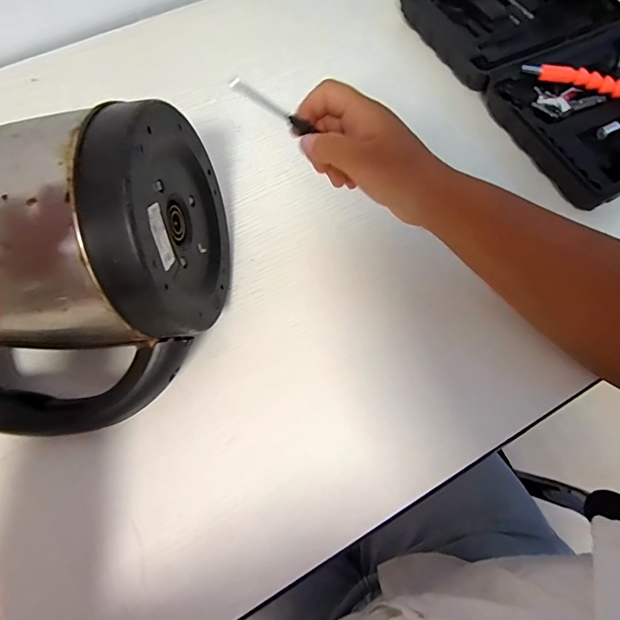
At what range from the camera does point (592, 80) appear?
15.33 inches

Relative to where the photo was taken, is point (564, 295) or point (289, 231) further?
point (289, 231)

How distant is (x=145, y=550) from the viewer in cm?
29.9

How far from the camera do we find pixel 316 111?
0.294 metres

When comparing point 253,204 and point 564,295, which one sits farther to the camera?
point 253,204

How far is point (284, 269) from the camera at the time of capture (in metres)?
0.373

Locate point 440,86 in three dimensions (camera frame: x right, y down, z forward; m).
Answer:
(0.149, -0.254, 0.460)

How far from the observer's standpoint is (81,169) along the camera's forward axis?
22.6 cm

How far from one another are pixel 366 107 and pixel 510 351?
8.49 inches

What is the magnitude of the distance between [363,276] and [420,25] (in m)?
0.319

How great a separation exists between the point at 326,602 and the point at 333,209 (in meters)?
0.390

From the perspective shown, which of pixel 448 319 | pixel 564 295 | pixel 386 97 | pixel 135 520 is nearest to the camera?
pixel 564 295

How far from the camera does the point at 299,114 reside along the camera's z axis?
0.976 ft

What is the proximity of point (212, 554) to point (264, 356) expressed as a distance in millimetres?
140

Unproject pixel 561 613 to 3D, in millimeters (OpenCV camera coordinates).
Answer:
(128, 152, 211)

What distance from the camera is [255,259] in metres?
0.379

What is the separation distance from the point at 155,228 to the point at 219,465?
0.575 feet

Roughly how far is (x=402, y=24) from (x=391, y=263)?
32.2 cm

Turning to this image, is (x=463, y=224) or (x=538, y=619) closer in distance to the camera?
(x=538, y=619)

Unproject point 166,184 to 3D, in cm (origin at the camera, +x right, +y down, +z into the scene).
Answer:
(-9.1, -8.2, 28.0)

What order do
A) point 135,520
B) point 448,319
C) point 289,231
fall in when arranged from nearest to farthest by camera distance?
point 135,520 < point 448,319 < point 289,231

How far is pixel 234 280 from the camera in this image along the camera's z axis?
0.371m

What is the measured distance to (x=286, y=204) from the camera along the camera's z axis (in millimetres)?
396
